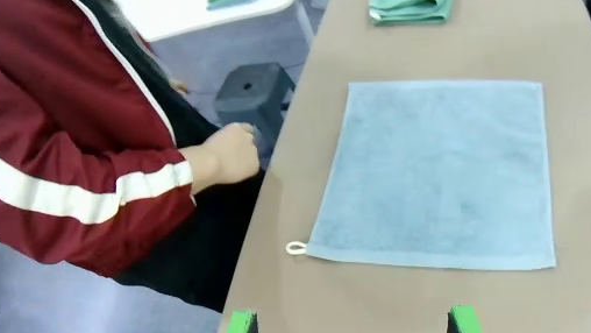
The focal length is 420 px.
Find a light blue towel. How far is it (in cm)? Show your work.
Location: (439, 185)
Opposite edges: (330, 171), (549, 176)
Apparent span = √((549 - 330)² + (176 - 171)²) = 219 px
Real span ≈ 33.8 cm
Distance = focal length · real span / apparent span = 420 · 33.8 / 219 = 64.8 cm
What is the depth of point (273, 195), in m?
0.68
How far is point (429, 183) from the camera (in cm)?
61.7
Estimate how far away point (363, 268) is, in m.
0.57
